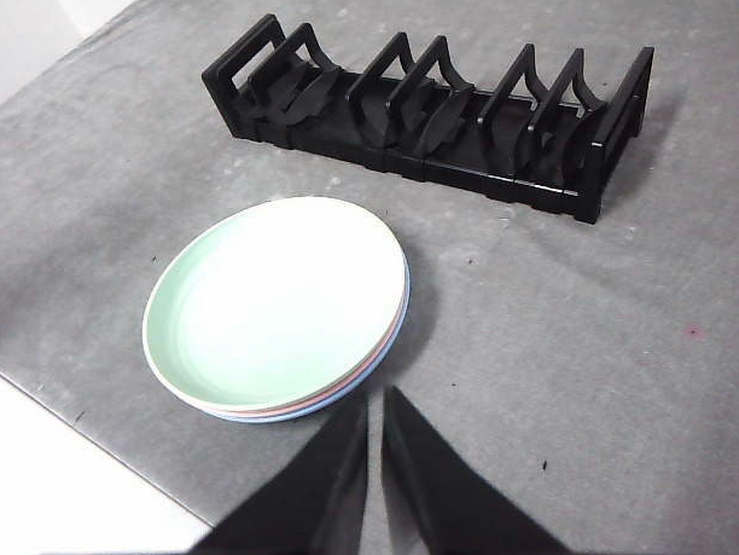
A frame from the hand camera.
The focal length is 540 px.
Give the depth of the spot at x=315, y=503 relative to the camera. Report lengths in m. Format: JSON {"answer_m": 0.076}
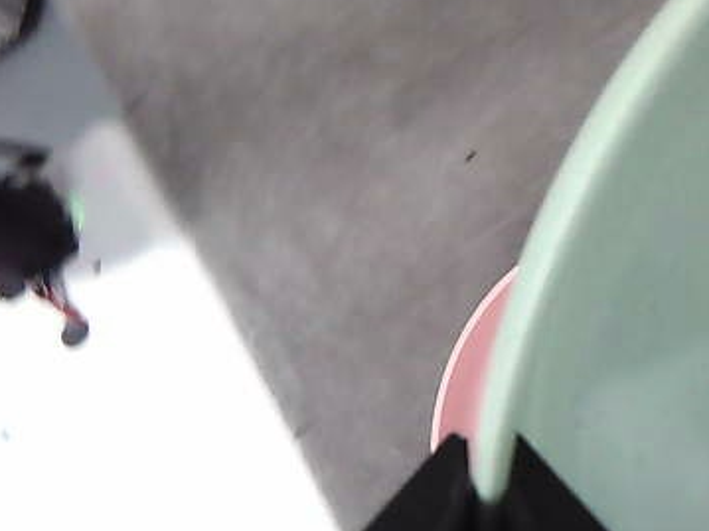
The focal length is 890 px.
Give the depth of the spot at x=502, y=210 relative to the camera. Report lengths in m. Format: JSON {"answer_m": 0.421}
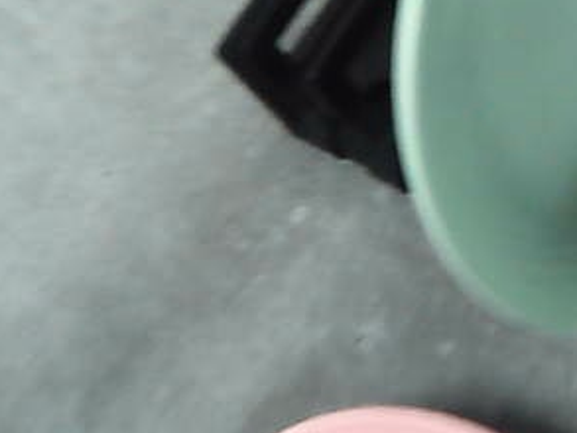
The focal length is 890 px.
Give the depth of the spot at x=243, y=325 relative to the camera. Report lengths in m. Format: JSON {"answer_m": 0.442}
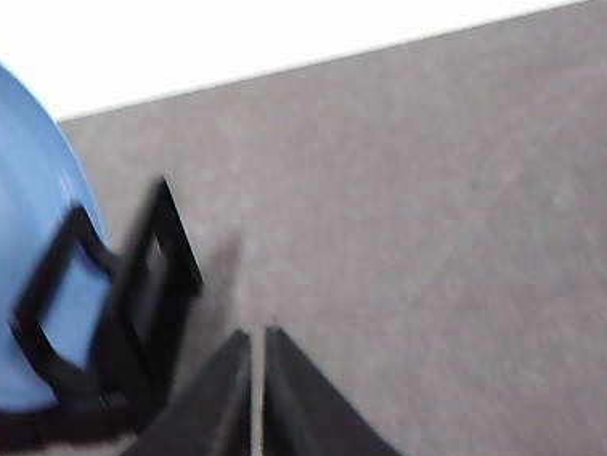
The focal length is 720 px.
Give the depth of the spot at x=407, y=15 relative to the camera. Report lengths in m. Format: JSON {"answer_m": 0.711}
